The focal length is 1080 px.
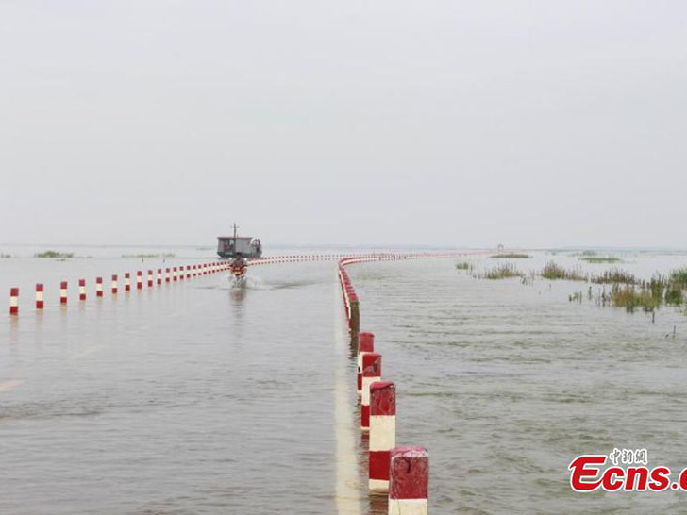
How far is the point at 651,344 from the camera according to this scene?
22.0 metres

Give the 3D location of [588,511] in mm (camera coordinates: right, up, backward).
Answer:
(1783, -1851, -7825)

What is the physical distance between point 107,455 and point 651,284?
37.0 meters

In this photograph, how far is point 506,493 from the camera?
8269 mm

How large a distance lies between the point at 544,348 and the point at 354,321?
3848 millimetres

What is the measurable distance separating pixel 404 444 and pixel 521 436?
1.31 metres

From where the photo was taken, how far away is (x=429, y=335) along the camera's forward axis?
23278mm

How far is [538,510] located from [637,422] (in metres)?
4.34

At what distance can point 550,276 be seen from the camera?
2434 inches

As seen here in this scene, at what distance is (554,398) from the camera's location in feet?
44.5

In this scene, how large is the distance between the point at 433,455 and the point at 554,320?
20.1 metres

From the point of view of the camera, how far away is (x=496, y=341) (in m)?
22.0

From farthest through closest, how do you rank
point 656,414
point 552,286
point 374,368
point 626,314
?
point 552,286 → point 626,314 → point 656,414 → point 374,368

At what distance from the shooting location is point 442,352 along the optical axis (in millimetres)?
19638

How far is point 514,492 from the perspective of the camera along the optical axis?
8307 millimetres

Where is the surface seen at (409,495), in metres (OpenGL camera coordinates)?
(0.36, -1.32, -5.95)

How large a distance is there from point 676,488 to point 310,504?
3038mm

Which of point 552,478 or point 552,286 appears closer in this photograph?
point 552,478

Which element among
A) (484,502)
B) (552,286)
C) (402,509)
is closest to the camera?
(402,509)

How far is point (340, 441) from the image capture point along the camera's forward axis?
10.1 m

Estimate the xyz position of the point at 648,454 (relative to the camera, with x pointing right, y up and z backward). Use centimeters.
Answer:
(280, -180, -985)

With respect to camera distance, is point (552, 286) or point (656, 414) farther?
point (552, 286)

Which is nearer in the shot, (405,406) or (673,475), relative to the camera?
(673,475)
